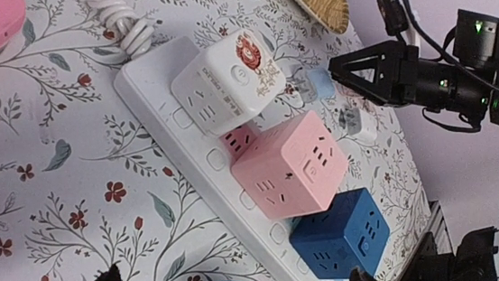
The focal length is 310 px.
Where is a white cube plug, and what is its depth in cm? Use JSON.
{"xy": [228, 83], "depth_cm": 19.5}
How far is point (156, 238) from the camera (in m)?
0.221
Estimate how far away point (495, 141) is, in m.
0.467
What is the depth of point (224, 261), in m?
0.247
